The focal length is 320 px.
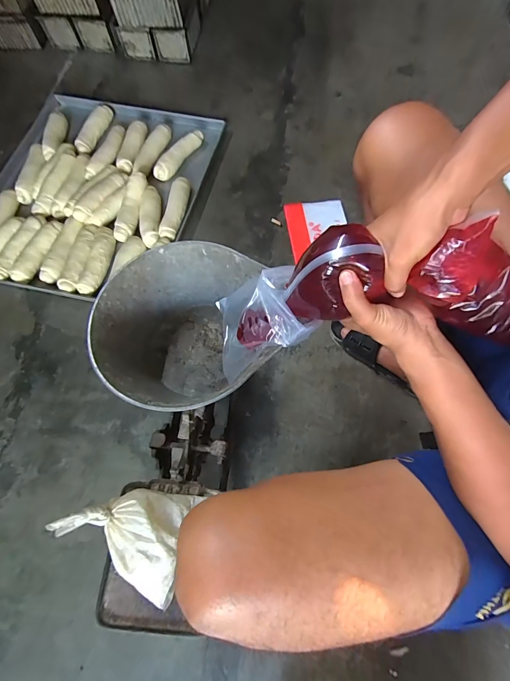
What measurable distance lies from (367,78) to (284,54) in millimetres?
306

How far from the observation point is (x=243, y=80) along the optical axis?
3.737ft

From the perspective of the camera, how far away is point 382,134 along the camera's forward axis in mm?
389

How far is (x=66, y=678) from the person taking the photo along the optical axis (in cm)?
48.9

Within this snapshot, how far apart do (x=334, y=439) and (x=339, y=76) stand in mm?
1237

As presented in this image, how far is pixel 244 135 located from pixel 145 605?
3.728ft

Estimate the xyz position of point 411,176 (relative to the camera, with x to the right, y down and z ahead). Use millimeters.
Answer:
(184, -187, 385)

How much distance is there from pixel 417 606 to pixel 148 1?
1576mm

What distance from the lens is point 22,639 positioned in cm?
51.5

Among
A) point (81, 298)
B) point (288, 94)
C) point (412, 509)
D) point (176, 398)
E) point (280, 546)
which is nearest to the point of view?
point (280, 546)

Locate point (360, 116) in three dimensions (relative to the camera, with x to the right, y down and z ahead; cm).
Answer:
(32.6, -66.8, 102.4)

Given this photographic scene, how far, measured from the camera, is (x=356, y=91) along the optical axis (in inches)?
44.25

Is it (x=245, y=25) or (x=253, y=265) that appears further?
(x=245, y=25)

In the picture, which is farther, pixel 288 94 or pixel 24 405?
pixel 288 94

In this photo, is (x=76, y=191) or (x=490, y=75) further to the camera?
(x=490, y=75)

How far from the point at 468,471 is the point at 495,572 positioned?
0.292 feet

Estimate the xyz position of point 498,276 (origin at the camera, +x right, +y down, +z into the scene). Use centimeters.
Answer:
(25.2, -6.3, 32.5)

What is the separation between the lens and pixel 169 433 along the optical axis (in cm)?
52.5

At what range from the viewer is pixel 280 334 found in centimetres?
41.1

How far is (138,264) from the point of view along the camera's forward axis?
0.495 m

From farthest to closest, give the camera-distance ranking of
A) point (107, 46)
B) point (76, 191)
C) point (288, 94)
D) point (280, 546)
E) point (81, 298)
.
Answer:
point (107, 46) → point (288, 94) → point (76, 191) → point (81, 298) → point (280, 546)

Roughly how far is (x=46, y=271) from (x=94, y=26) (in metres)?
0.974

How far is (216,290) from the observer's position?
1.776 ft
